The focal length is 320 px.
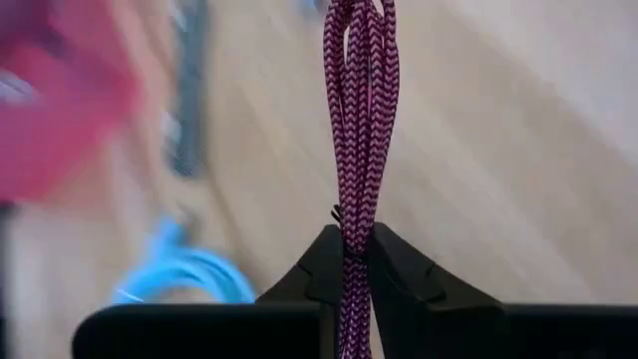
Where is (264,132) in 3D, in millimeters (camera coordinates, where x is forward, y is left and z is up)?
(215, 37, 33)

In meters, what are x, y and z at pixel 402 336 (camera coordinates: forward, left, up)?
(0.067, -0.017, -0.033)

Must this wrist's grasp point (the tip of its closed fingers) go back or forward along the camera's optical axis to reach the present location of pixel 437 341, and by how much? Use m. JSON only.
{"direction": "back", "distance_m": 0.058}

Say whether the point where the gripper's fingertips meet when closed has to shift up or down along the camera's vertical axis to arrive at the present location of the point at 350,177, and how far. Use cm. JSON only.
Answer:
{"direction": "up", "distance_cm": 2.0}

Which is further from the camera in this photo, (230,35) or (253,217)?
(230,35)

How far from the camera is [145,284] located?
0.208 metres

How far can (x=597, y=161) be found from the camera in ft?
0.459

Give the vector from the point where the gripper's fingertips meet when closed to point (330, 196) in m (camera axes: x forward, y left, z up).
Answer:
(0.075, 0.005, 0.010)

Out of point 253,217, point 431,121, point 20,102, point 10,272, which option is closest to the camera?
point 431,121

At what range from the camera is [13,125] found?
0.338 metres

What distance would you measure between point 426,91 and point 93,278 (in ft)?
0.895

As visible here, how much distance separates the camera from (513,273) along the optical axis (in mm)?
141

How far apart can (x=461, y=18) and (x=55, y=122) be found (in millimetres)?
305

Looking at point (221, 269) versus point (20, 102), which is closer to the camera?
point (221, 269)

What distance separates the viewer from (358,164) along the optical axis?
94mm

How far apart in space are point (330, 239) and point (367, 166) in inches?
0.94

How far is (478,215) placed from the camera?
0.153m

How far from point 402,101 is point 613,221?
11.0 cm

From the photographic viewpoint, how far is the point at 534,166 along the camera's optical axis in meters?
0.149

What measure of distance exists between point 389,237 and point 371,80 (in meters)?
0.045

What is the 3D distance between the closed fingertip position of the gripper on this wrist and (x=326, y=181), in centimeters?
8.1

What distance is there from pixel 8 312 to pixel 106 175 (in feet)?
0.483

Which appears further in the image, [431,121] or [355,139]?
[431,121]

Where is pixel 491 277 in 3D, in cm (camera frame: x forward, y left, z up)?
(14.4, -7.7, -4.3)

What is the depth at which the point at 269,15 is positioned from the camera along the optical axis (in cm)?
24.1

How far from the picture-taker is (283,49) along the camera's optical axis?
0.744ft

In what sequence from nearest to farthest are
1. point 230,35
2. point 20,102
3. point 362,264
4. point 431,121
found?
point 362,264, point 431,121, point 230,35, point 20,102
